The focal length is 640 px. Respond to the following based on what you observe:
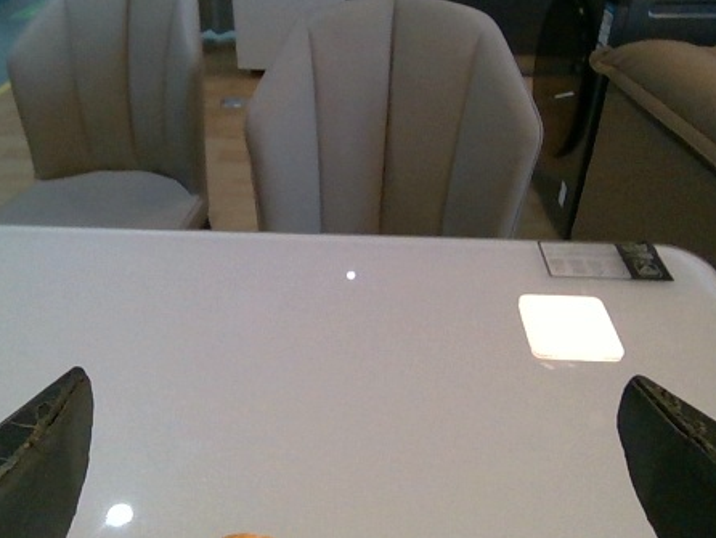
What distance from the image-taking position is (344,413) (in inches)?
22.81

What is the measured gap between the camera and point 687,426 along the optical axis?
0.090m

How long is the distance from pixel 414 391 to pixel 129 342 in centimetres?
29.3

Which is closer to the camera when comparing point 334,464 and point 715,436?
point 715,436

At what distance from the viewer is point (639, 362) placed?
661 mm

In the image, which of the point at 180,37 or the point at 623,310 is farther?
the point at 180,37

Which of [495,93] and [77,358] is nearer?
[77,358]

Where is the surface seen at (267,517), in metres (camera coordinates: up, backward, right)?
(-0.185, -0.476, -0.068)

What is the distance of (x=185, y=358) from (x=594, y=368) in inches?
15.89

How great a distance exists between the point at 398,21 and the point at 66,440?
3.299 ft

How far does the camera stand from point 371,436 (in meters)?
0.559

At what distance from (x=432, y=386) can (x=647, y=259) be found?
368 millimetres

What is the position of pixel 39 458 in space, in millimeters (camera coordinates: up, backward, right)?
(-24, -79, -41)

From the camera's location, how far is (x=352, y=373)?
625mm

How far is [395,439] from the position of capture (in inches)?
21.96

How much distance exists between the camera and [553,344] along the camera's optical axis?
67.4 centimetres

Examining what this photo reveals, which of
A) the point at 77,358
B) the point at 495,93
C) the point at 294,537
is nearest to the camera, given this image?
the point at 294,537

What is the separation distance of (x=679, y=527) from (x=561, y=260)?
29.51 inches

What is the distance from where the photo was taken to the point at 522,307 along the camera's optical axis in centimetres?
72.3

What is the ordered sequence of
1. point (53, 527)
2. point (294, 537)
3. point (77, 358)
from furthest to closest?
point (77, 358) → point (294, 537) → point (53, 527)

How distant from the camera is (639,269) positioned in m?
0.797

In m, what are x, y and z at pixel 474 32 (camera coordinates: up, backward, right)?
(0.364, -0.991, 0.178)
